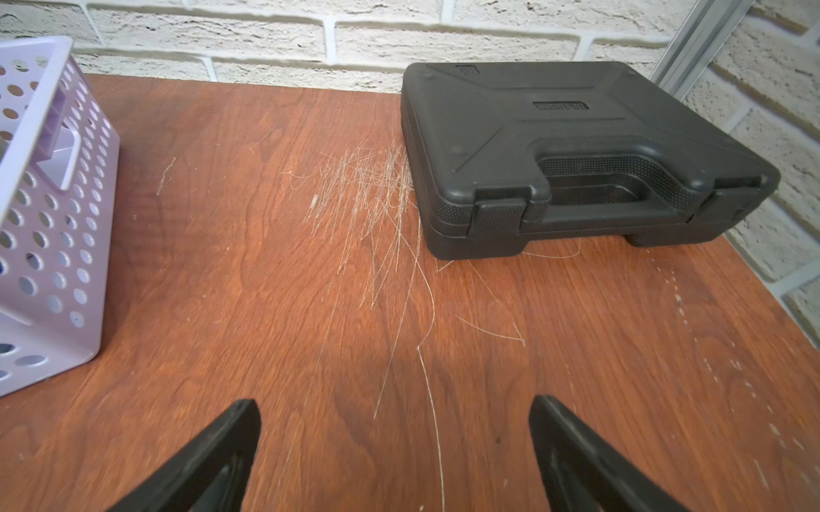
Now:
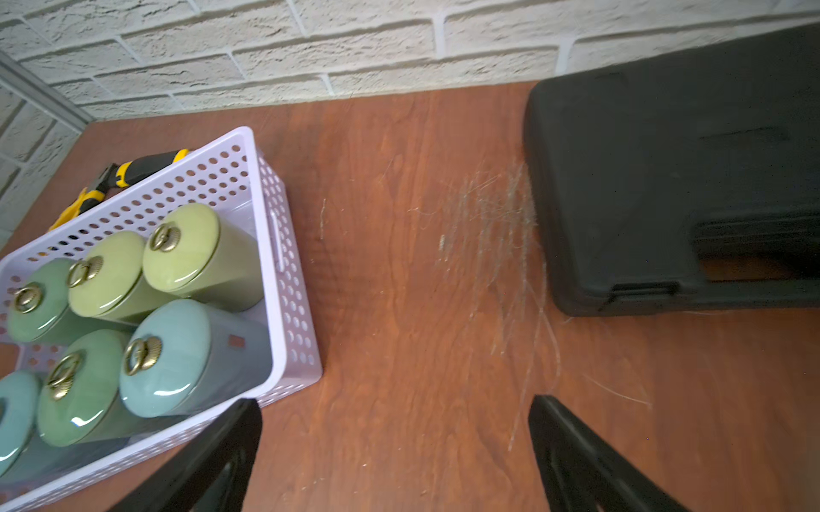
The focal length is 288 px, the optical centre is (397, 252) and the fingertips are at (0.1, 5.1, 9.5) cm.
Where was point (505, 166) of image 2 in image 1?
[385, 146]
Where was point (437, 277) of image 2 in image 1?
[304, 233]
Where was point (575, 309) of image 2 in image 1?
[446, 236]
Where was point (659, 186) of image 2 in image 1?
[508, 126]
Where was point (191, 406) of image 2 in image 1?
out of view
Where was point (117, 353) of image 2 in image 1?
out of view
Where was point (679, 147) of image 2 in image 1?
[520, 105]
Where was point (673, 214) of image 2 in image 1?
[521, 143]
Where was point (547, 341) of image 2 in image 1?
[422, 289]
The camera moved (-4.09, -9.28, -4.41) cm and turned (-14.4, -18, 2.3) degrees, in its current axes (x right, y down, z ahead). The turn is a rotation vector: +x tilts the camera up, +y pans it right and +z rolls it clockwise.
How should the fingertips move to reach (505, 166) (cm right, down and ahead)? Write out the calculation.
In image 1: (385, 146)
Lens distortion: small
Corrected for the turn = (385, 146) rotated by (14.4, 18, -2.3) degrees = (476, 45)
Parallax in y = 45 − 166 = -121 px
Pixels from centre = 45 − 252 = -207 px
Depth = (focal length × move down − pixels from centre × move ahead) ÷ parallax = (288 × (-9.28) − (-207) × (-4.41)) ÷ (-121) = (-2672.64 − 912.87) ÷ (-121) = -3585.51 ÷ (-121) = 29.6 cm
Right of the camera ≈ 11.1 cm
Down from the camera ≈ -8.2 cm
Offset = (right, down, depth) − fingertips = (11.1, -8.2, 29.6) − (0.1, 5.1, 9.5) = (11.0, -13.3, 20.1) cm
Between the fingers? no
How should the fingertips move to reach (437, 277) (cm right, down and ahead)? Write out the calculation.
In image 1: (304, 233)
Lens distortion: small
Corrected for the turn = (304, 233) rotated by (14.4, 18, -2.3) degrees = (394, 162)
Parallax in y = 162 − 277 = -115 px
Pixels from centre = 162 − 252 = -90 px
Depth = (focal length × move down − pixels from centre × move ahead) ÷ parallax = (288 × (-9.28) − (-90) × (-4.41)) ÷ (-115) = (-2672.64 − 396.9) ÷ (-115) = -3069.54 ÷ (-115) = 26.7 cm
Right of the camera = (x − centre x) × depth ÷ focal length = (437 − 397) × 26.7 ÷ 288 = 3.7 cm
Down from the camera = (y − centre y) × depth ÷ focal length = (277 − 252) × 26.7 ÷ 288 = 2.3 cm
Offset = (right, down, depth) − fingertips = (3.7, 2.3, 26.7) − (0.1, 5.1, 9.5) = (3.6, -2.8, 17.2) cm
Between the fingers? no
